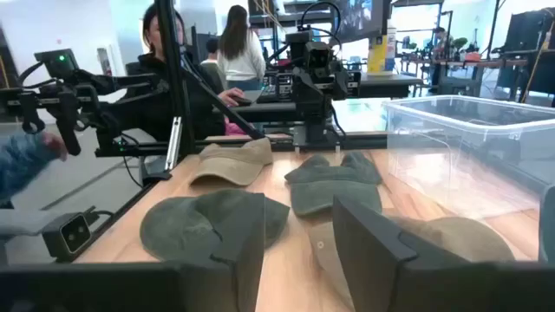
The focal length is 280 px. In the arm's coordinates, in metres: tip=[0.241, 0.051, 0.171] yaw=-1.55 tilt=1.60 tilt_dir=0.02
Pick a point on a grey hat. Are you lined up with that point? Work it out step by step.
Grey hat: at (179, 235)
Going straight down, the gripper lands: below the image
Offset right in the image: about -0.144 m
Offset up in the image: about 0.216 m
Image right, in the arm's axes = (cos(yaw), sin(yaw)) = (cos(-1.55), sin(-1.55)) = (0.021, -1.000)
Image up, in the arm's axes = (-sin(yaw), cos(yaw)) = (1.000, 0.021)
Move = offset right * image right + offset up * image up = -0.144 * (0.021, -1.000) + 0.216 * (1.000, 0.021) = (0.213, 0.149) m
New position = tip + move = (0.241, 0.051) + (0.213, 0.149) = (0.454, 0.200) m
Distance to move = sqrt(0.213^2 + 0.149^2) = 0.260 m
Lined up (within 0.02 m)? 0.260 >= 0.02, so no
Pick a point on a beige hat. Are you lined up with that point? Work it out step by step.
Beige hat: at (455, 233)
Going straight down, the gripper lands: below the image
Offset right in the image: about 0.190 m
Offset up in the image: about 0.180 m
Image right, in the arm's axes = (cos(yaw), sin(yaw)) = (cos(-1.55), sin(-1.55)) = (0.021, -1.000)
Image up, in the arm's axes = (-sin(yaw), cos(yaw)) = (1.000, 0.021)
Move = offset right * image right + offset up * image up = 0.190 * (0.021, -1.000) + 0.180 * (1.000, 0.021) = (0.184, -0.186) m
New position = tip + move = (0.241, 0.051) + (0.184, -0.186) = (0.425, -0.135) m
Distance to move = sqrt(0.184^2 + (-0.186)^2) = 0.262 m
Lined up (within 0.02 m)? 0.262 >= 0.02, so no
